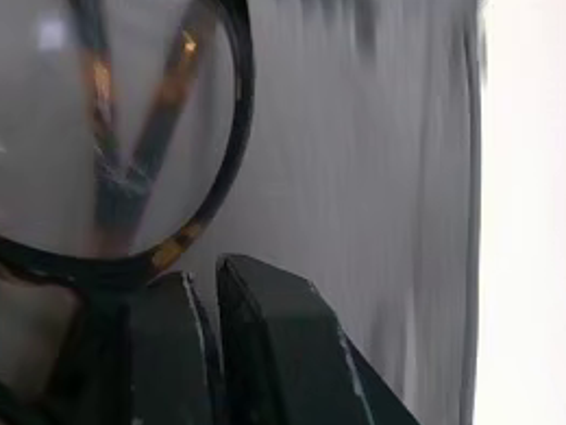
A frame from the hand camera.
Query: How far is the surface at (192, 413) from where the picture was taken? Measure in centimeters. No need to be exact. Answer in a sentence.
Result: The estimated depth of the surface at (192, 413) from the camera is 6 centimeters.
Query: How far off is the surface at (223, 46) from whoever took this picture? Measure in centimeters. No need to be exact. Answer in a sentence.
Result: The surface at (223, 46) lies at roughly 14 centimeters from the camera.
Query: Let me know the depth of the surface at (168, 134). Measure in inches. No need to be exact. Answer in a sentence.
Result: Measured from the camera, the surface at (168, 134) is 5 inches away.
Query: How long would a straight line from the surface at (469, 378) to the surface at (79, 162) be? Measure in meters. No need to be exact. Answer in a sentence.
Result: The segment joining the surface at (469, 378) and the surface at (79, 162) has a length of 0.10 meters.
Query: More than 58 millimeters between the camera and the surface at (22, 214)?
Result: yes
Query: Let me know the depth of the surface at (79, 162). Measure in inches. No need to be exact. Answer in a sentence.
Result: The z-distance from the camera to the surface at (79, 162) is 4 inches.
